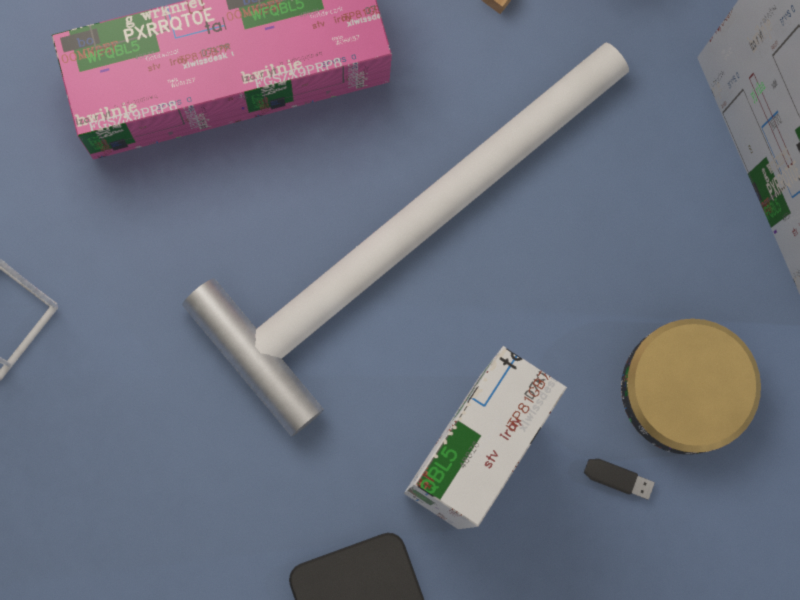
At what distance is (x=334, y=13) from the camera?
1.088 meters

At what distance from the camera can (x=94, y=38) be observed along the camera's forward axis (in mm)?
1081

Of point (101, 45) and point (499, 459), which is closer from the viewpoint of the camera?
point (499, 459)

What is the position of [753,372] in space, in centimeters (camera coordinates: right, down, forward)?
(22.3, 4.6, 109.7)

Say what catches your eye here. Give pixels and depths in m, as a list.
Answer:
- hammer [386,246]: 1.111 m
- USB stick [618,478]: 1.113 m

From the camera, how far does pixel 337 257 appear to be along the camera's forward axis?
3.723ft

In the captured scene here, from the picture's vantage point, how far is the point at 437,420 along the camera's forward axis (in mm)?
1122

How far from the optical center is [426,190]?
44.24 inches

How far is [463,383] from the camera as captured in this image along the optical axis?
1.126 meters

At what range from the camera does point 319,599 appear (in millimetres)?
1096

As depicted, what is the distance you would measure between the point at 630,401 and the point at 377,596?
202 millimetres

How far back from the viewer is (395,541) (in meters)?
1.102

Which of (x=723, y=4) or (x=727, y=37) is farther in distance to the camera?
(x=723, y=4)

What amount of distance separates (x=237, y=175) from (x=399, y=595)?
0.292 m

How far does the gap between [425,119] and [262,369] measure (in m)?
0.201

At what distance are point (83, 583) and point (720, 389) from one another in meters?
0.421

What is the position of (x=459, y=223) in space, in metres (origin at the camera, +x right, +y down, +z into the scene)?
(0.039, -0.050, 1.140)
